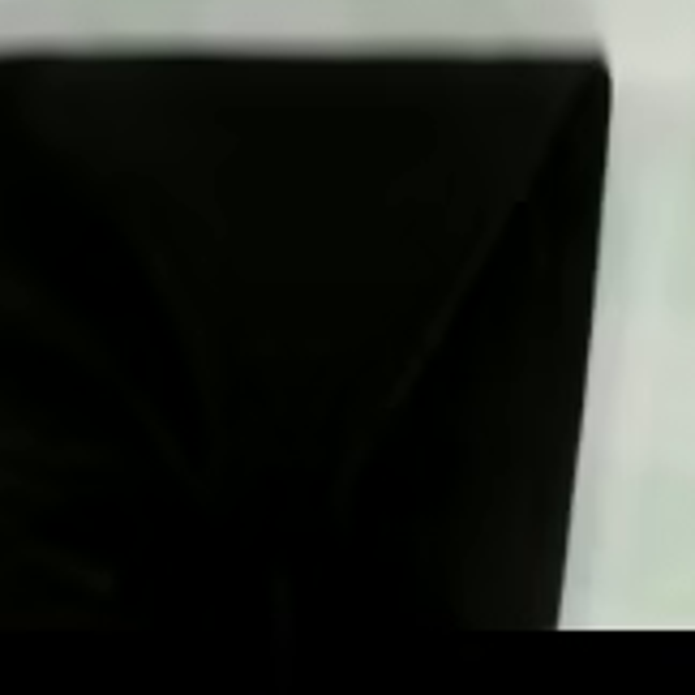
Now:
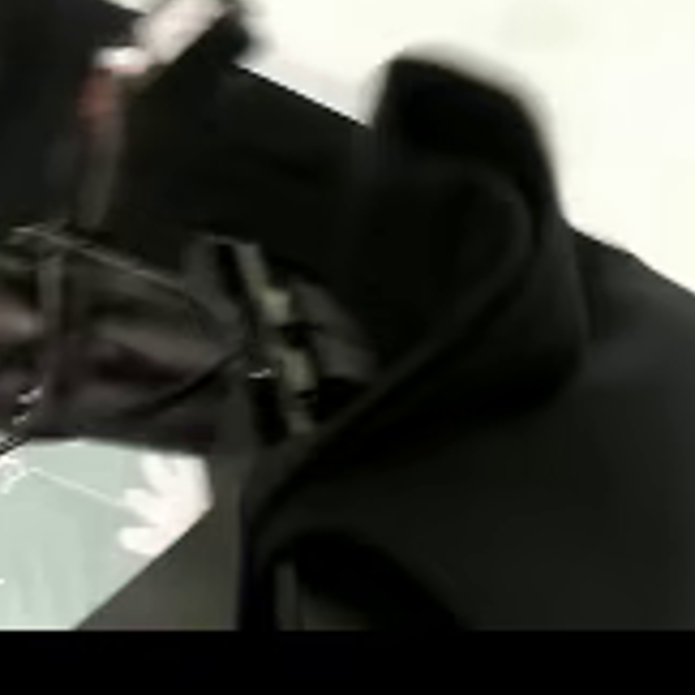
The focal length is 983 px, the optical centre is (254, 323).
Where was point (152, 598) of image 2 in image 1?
on the gripper
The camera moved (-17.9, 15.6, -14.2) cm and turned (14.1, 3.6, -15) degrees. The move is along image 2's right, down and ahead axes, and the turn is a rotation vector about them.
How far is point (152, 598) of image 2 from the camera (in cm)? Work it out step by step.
Match in image 1: it moves with the camera, so can't triangulate
Depth ≈ 14.0 cm
